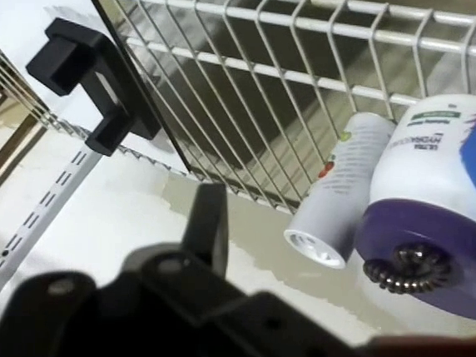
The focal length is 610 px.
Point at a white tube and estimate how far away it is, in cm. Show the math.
Pixel: (339, 190)
Edges: (308, 258), (388, 120)
Span in pixels = √((388 − 308)² + (258 − 120)²) = 160 px
Real span ≈ 9.7 cm
Depth = focal length × real span / span in pixels = 610 × 9.7 / 160 = 37.0 cm
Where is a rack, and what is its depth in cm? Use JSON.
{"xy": [275, 17], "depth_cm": 35.9}
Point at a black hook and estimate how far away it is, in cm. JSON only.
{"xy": [63, 60], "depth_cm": 47.1}
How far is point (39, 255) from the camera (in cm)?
73.1
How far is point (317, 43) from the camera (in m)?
0.81
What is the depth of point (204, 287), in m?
0.11
